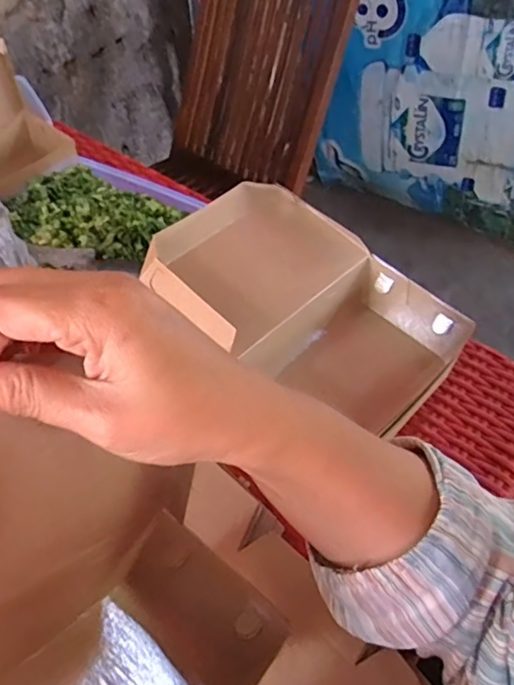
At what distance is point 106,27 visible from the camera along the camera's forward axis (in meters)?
1.377

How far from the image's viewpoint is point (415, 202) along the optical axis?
1830 millimetres

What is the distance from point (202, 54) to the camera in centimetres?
127.5

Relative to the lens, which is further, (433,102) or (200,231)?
(433,102)

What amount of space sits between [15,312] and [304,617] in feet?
0.962

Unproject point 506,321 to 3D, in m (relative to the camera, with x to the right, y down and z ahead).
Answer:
(0.730, -0.061, 1.595)

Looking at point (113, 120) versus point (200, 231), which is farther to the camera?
point (113, 120)

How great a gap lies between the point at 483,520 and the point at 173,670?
0.663ft

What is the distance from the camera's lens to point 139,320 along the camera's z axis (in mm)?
193

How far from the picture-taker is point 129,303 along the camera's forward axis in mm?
194

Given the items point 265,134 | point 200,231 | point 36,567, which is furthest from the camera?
point 265,134

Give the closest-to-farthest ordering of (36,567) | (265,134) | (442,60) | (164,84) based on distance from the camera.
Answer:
(36,567) < (265,134) < (442,60) < (164,84)

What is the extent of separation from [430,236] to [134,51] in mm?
1000

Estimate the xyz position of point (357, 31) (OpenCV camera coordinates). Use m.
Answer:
(0.275, -0.848, 1.486)

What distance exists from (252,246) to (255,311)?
0.070 m

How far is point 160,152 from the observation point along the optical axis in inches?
67.38

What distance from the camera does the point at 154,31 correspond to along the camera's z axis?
1.506m

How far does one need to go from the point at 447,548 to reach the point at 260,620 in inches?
5.40

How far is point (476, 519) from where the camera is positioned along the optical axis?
28.9cm

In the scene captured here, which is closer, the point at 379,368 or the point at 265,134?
the point at 379,368

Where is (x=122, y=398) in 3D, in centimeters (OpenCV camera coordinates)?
(-4.8, 2.0, 19.3)

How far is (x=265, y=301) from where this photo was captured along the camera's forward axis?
0.456 metres

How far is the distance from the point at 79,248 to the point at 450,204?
1.494 m
